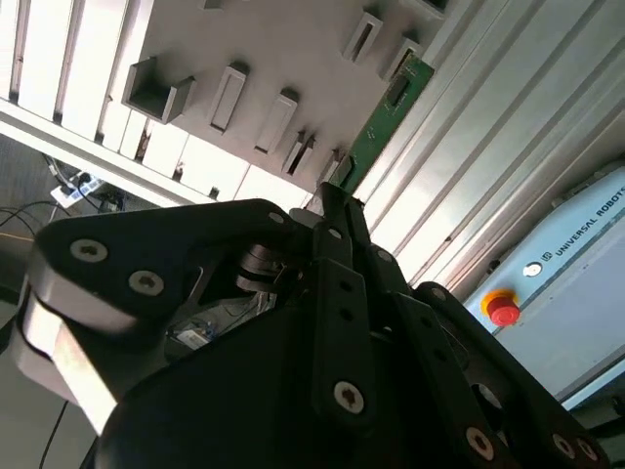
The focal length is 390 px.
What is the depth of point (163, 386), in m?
0.060
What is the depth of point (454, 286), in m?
0.443
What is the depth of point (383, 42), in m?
0.309
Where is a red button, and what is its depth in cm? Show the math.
Position in the image: (504, 313)
Edges: (494, 298), (511, 324)
Size in pixels = sqrt((511 - 494)^2 + (324 - 298)^2) = 31 px
Actual size ≈ 3.1 cm
Depth = focal length * actual size / size in pixels = 390 * 3.1 / 31 = 39.0 cm
